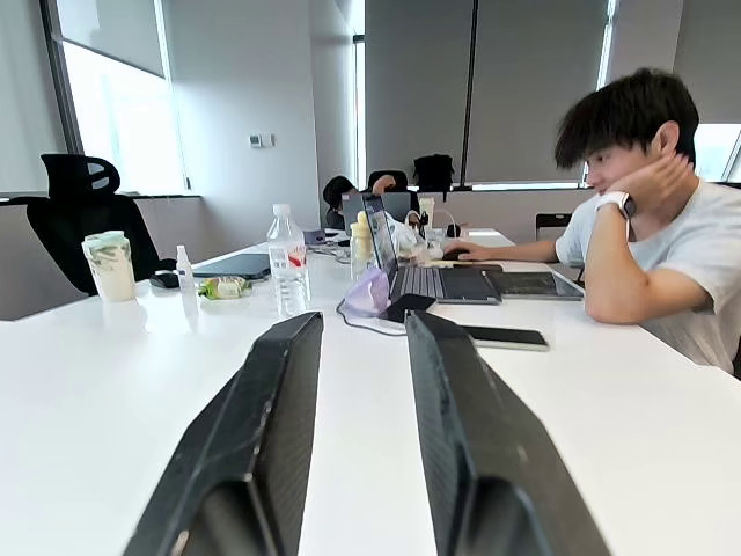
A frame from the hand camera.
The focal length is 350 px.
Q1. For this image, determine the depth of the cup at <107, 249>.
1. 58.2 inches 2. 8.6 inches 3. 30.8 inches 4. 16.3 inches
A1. 3

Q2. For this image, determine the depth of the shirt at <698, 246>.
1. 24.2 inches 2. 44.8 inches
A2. 1

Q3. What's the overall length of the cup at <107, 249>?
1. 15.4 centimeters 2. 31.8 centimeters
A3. 1

